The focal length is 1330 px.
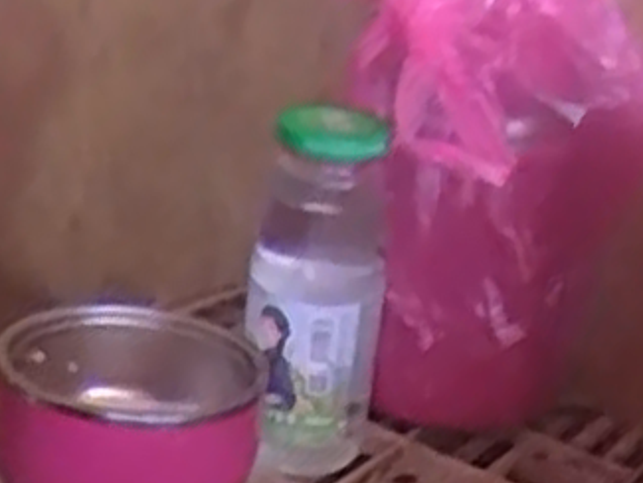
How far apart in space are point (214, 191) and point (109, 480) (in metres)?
0.383

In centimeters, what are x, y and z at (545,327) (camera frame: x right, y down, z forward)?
(11.2, 4.3, 66.3)

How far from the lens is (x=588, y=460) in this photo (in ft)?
2.158

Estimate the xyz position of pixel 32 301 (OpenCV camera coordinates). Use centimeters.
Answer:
(-22.3, 4.7, 104.1)

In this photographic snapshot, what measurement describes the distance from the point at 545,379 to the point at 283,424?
159 mm

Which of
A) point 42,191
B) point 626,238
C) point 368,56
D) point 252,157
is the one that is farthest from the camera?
point 42,191

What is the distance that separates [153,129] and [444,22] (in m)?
0.355

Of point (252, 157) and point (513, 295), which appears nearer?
point (513, 295)

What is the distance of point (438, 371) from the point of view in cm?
63.5

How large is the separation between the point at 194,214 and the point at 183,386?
31.3cm

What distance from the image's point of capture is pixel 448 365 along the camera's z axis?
63.2 centimetres

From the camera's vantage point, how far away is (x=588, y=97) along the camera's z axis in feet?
1.875

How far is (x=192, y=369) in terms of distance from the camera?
2.023 feet

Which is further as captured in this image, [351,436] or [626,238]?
[626,238]

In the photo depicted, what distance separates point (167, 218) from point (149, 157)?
4.6 cm

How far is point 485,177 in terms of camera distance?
57.2 cm

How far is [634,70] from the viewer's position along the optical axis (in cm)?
61.5

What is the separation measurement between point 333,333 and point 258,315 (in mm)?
38

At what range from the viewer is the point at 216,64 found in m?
0.870

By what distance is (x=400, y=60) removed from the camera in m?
0.609

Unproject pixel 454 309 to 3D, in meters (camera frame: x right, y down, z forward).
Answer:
(0.062, 0.032, 0.621)

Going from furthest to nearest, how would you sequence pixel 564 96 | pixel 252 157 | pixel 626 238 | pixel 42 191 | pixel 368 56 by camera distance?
pixel 42 191 > pixel 252 157 > pixel 626 238 > pixel 368 56 > pixel 564 96

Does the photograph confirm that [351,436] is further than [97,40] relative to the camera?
No
